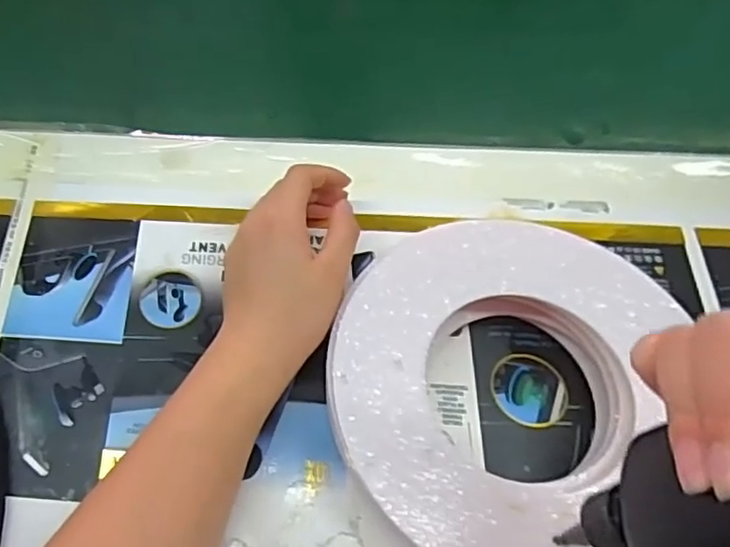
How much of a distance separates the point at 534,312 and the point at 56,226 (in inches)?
12.24

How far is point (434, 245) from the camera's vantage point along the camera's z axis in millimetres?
390

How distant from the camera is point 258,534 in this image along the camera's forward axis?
0.34 meters

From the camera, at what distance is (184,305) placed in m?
0.40

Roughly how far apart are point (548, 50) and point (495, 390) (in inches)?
17.95

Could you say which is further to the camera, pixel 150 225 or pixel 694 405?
pixel 150 225

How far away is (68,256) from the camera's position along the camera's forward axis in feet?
1.30

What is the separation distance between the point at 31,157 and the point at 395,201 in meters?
0.27

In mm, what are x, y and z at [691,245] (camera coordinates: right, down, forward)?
(203, -20, 469)

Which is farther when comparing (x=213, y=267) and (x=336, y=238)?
(x=213, y=267)

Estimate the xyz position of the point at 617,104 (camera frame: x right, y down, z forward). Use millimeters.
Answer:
(257, -183, 745)

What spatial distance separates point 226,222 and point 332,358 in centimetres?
13.9

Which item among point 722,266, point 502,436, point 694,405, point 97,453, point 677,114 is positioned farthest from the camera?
point 677,114

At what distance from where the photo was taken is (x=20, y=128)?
1.414ft

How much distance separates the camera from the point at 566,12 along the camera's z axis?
2.298 ft

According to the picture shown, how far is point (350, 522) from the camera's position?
35.5cm

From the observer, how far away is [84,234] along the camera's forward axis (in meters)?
0.41

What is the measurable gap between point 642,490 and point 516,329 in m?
0.18

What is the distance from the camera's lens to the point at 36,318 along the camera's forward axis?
375 mm

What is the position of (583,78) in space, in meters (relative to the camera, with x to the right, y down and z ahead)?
(0.222, -0.212, 0.738)

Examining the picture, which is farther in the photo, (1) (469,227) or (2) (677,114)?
(2) (677,114)

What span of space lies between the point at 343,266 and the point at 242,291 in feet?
0.20

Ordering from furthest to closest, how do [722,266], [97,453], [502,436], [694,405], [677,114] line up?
[677,114] > [722,266] > [502,436] > [97,453] > [694,405]
